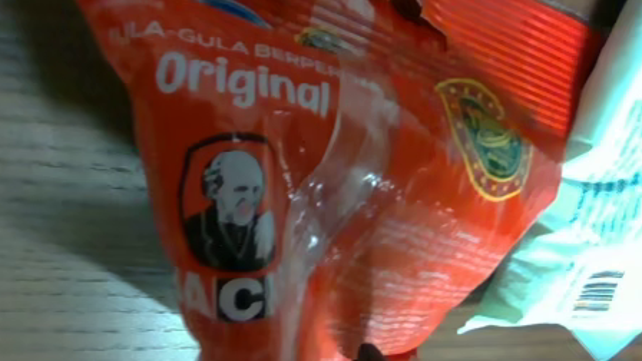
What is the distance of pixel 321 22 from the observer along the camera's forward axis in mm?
90

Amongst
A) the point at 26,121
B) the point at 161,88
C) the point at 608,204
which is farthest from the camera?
the point at 608,204

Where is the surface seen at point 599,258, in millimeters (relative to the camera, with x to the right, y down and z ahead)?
(74, 21, 127)

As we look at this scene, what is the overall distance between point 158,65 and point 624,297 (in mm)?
141

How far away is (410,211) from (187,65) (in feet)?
0.165

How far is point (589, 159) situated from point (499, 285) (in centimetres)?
4.2

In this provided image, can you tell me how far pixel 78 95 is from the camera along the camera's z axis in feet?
0.293

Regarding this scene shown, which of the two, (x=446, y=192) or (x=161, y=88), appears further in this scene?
(x=446, y=192)

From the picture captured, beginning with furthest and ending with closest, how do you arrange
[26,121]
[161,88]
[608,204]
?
[608,204] → [26,121] → [161,88]

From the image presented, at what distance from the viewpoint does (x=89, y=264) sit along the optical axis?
0.109 metres

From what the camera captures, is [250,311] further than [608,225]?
No

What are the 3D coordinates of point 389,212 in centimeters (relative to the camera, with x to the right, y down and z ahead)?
(1.3, 0.6, 9.1)

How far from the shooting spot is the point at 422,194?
0.092 metres

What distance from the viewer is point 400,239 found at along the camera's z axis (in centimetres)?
9.5

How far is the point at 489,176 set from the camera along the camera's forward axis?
0.318ft

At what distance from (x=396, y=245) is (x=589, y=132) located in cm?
5.7

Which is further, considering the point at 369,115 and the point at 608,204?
the point at 608,204

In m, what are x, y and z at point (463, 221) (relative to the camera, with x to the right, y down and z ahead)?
(0.029, 0.008, 0.097)

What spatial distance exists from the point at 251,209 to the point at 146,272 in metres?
0.063

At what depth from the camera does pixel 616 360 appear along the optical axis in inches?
7.87

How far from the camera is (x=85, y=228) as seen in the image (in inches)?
4.09

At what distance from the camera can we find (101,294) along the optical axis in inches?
4.49
